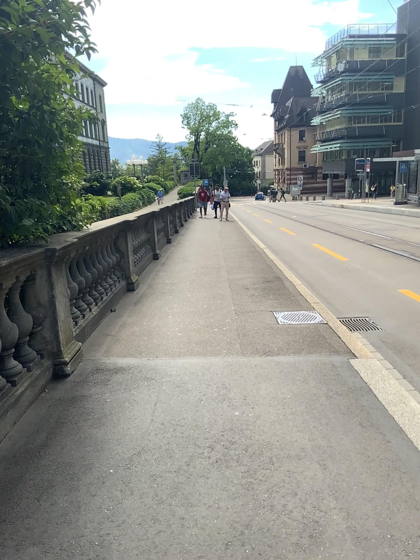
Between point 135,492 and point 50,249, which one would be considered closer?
point 135,492

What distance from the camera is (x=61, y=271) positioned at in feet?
12.1

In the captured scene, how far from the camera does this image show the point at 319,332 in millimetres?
4797

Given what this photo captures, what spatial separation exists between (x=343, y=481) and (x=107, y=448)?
131cm

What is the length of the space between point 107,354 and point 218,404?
55.3 inches

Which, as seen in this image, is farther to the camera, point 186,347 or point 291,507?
point 186,347

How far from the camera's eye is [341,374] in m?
3.71

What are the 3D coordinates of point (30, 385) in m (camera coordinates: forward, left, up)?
(3.26, 1.25, -0.78)

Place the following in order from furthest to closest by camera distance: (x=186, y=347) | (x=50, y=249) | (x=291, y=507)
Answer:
(x=186, y=347) > (x=50, y=249) > (x=291, y=507)

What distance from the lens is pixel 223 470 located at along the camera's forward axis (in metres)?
2.45

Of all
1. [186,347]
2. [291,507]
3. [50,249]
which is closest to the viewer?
[291,507]

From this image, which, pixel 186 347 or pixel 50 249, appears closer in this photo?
pixel 50 249

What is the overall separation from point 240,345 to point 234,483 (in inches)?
83.8

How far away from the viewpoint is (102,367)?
12.8 ft

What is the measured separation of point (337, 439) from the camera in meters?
2.75

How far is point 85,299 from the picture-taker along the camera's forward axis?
15.5 ft

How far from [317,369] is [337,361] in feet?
0.89

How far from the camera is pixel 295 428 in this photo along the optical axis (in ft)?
9.45

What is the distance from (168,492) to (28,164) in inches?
98.8

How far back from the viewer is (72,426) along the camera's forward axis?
292cm

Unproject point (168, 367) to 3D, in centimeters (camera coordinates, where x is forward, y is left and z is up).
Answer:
(388, 34, -78)

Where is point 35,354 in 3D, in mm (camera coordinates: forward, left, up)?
(3432, 1284, -594)

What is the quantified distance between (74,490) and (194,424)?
0.87m
